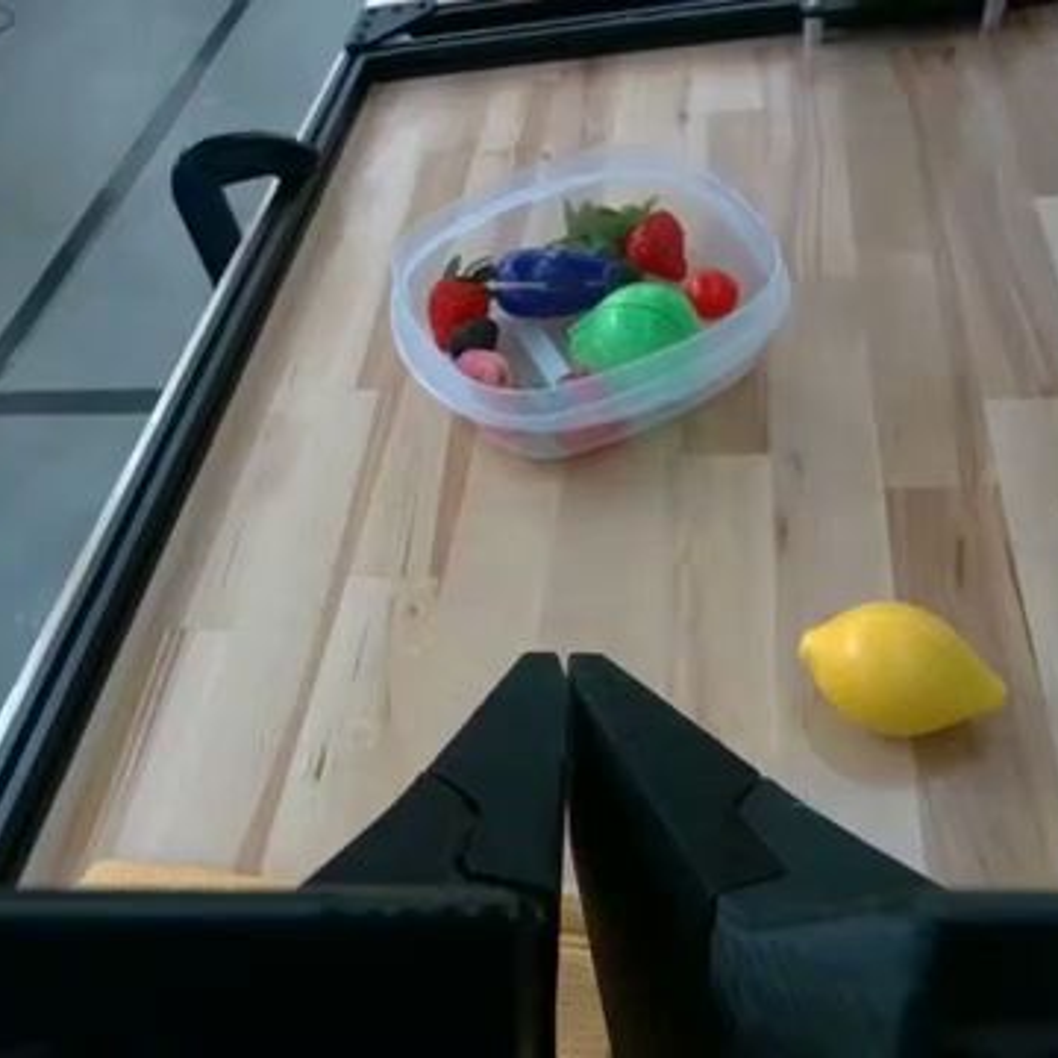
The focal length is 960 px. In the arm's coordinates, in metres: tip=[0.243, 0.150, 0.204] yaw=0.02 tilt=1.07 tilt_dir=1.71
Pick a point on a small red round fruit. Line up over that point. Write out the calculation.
Small red round fruit: pixel (709, 283)
Where the gripper would land: below the image
Gap right in the image ~ 0.055 m
Gap up in the image ~ 0.325 m
Image right, in the arm's axes = (cos(yaw), sin(yaw)) = (cos(0.02), sin(0.02)) = (1.000, 0.020)
Image up, in the arm's axes = (-sin(yaw), cos(yaw)) = (-0.020, 1.000)
Move = gap right * image right + gap up * image up = 0.055 * (1.000, 0.020) + 0.325 * (-0.020, 1.000) = (0.049, 0.326) m
Goal = tip + move = (0.243, 0.150) + (0.049, 0.326) = (0.292, 0.476) m
Distance to move = sqrt(0.049**2 + 0.326**2) = 0.330 m
Lined up already (within 0.02 m)? 0.330 >= 0.02, so no
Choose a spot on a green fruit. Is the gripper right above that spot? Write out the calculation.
Green fruit: pixel (645, 318)
Where the gripper would land: below the image
Gap right in the image ~ 0.022 m
Gap up in the image ~ 0.286 m
Image right, in the arm's axes = (cos(yaw), sin(yaw)) = (cos(0.02), sin(0.02)) = (1.000, 0.020)
Image up, in the arm's axes = (-sin(yaw), cos(yaw)) = (-0.020, 1.000)
Move = gap right * image right + gap up * image up = 0.022 * (1.000, 0.020) + 0.286 * (-0.020, 1.000) = (0.016, 0.286) m
Goal = tip + move = (0.243, 0.150) + (0.016, 0.286) = (0.259, 0.436) m
Distance to move = sqrt(0.016**2 + 0.286**2) = 0.286 m
Lined up (within 0.02 m)? 0.286 >= 0.02, so no
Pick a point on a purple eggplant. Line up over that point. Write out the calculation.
Purple eggplant: pixel (553, 280)
Where the gripper would land: below the image
Gap right in the image ~ -0.018 m
Gap up in the image ~ 0.343 m
Image right, in the arm's axes = (cos(yaw), sin(yaw)) = (cos(0.02), sin(0.02)) = (1.000, 0.020)
Image up, in the arm's axes = (-sin(yaw), cos(yaw)) = (-0.020, 1.000)
Move = gap right * image right + gap up * image up = -0.018 * (1.000, 0.020) + 0.343 * (-0.020, 1.000) = (-0.025, 0.343) m
Goal = tip + move = (0.243, 0.150) + (-0.025, 0.343) = (0.218, 0.493) m
Distance to move = sqrt((-0.025)**2 + 0.343**2) = 0.344 m
Lined up already (within 0.02 m)? 0.344 >= 0.02, so no
